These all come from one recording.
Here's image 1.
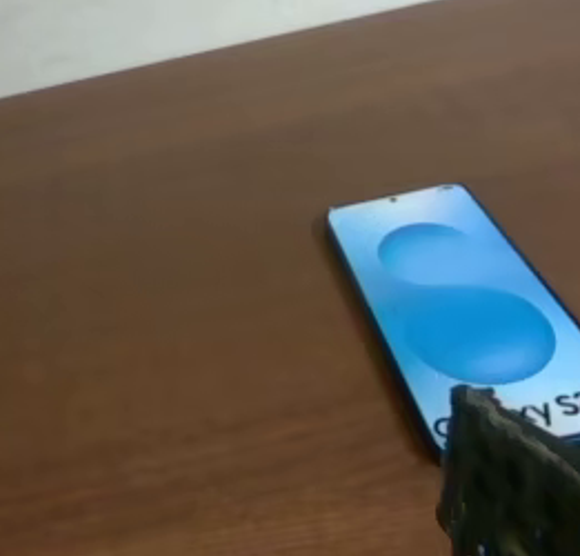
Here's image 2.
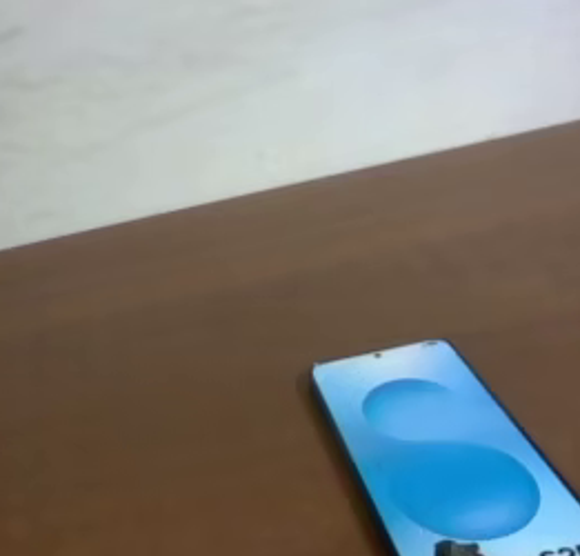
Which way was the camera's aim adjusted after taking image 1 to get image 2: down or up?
up

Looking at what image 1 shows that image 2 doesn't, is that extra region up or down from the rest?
down

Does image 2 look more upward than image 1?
yes

